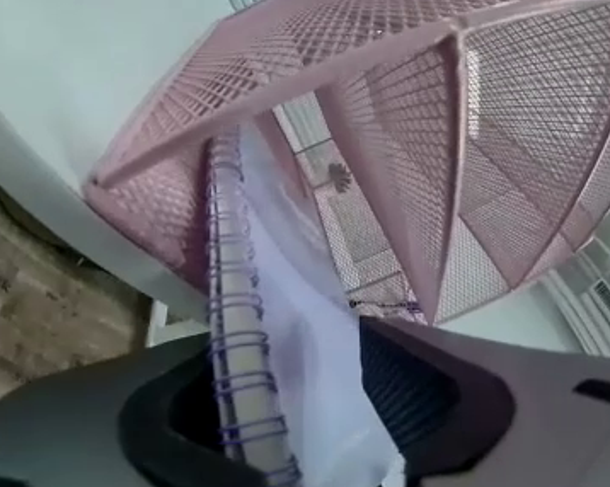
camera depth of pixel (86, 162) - 5.0 centimeters.
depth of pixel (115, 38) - 6.5 centimeters.
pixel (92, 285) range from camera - 72.3 centimeters.
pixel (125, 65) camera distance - 6.9 centimeters.
